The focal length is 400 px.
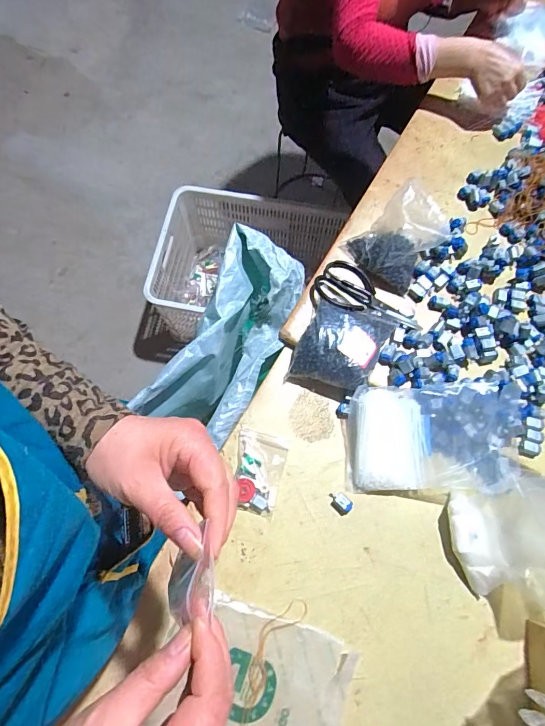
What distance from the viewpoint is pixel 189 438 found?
283mm

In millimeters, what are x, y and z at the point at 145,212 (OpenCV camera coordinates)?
(-497, -591, 1569)

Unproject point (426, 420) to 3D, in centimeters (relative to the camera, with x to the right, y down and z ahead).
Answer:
(23.1, 8.6, 60.4)

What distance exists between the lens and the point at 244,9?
195.3 cm

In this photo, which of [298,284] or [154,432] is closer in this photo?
[154,432]

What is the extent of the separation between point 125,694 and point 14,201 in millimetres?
1847

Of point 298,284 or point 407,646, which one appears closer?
point 407,646

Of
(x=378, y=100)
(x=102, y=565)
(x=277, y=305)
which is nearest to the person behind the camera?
(x=102, y=565)

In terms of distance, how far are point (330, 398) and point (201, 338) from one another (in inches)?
9.18

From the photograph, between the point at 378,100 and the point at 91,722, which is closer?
the point at 91,722

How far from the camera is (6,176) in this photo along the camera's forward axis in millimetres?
1601

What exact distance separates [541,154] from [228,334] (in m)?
0.684

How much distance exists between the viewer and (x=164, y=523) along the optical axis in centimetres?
26.5

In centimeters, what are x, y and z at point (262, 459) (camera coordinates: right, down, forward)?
(-1.6, 14.8, 61.9)

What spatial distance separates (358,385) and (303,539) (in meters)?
0.242

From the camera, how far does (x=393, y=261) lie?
658 mm

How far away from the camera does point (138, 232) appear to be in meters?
1.543

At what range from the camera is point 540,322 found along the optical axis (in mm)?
677

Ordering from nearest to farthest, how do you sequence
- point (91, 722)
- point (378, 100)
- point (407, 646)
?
point (91, 722), point (407, 646), point (378, 100)

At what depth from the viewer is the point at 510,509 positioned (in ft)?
1.896

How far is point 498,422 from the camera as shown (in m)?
0.592

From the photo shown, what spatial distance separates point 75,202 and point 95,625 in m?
1.612

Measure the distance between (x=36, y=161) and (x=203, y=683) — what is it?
1.947 meters
